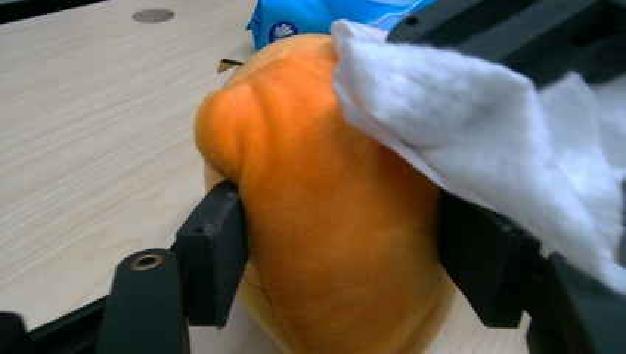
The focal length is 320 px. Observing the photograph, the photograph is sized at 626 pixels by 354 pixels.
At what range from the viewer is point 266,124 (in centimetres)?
8.2

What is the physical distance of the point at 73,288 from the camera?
16.2 cm

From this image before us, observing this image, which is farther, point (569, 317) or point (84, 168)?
point (84, 168)

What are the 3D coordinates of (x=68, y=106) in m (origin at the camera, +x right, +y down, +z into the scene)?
(-0.204, -0.059, 0.265)

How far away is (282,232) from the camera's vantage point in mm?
81

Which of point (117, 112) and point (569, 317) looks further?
point (117, 112)

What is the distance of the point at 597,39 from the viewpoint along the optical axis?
0.069 metres

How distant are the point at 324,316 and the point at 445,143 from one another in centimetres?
5.3

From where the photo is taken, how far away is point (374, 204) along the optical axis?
0.260 feet

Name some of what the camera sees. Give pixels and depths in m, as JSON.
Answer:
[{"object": "white tissue", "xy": [471, 139], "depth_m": 0.060}, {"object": "orange plush toy", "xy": [325, 221], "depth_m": 0.079}]

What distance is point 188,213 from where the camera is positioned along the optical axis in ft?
0.654

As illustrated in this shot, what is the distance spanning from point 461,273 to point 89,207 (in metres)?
0.212

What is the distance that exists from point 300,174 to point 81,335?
0.054 meters

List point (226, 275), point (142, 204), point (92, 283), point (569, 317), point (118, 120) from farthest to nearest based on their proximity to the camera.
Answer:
point (118, 120)
point (142, 204)
point (92, 283)
point (226, 275)
point (569, 317)

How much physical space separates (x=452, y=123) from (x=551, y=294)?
3.6 centimetres

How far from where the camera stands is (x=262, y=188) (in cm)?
8.1

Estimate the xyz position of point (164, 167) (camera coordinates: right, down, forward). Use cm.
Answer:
(-10.4, -0.7, 22.4)

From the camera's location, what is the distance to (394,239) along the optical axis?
3.19 inches
